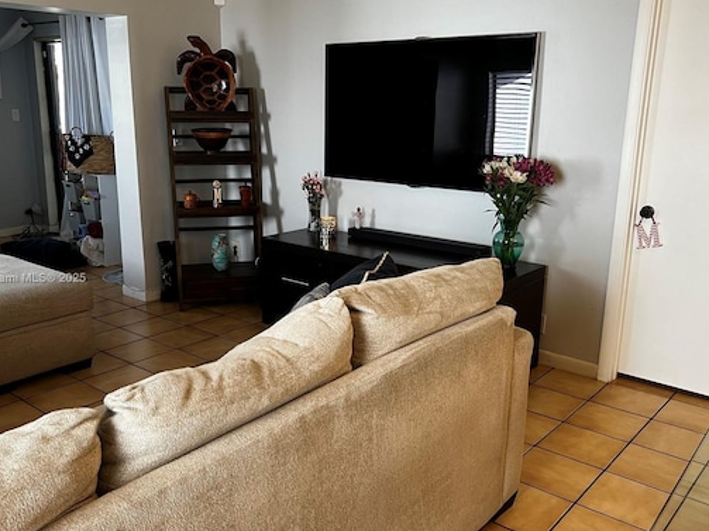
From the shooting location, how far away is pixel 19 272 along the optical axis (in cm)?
350

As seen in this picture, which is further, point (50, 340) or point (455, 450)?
point (50, 340)

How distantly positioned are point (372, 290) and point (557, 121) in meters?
2.01

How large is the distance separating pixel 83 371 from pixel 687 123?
3205 mm

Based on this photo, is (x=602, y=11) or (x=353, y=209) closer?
(x=602, y=11)

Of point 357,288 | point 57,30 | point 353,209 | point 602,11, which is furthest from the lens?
point 57,30

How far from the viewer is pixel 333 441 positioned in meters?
1.48

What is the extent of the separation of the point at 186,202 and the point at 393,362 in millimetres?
3208

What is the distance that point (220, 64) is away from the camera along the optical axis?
4460 millimetres

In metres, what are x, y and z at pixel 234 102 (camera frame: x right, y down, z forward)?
(-0.85, -1.16, 4.81)

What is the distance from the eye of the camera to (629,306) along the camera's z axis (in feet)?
11.0

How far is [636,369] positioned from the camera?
3.42 meters

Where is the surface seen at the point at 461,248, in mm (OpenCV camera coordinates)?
(580, -91, 3651)

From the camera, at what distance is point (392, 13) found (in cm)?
390

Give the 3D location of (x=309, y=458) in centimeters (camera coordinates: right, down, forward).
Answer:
(-10, 41, 142)

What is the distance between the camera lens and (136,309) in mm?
4574

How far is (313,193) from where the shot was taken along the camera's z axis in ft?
14.0

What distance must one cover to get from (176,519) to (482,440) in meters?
1.13

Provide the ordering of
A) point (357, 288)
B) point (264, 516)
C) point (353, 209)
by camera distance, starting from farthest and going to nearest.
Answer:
point (353, 209) > point (357, 288) > point (264, 516)

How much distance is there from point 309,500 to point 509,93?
2.61m

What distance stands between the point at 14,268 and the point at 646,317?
326cm

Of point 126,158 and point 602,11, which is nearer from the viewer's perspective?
point 602,11

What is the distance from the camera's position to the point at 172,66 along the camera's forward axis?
181 inches
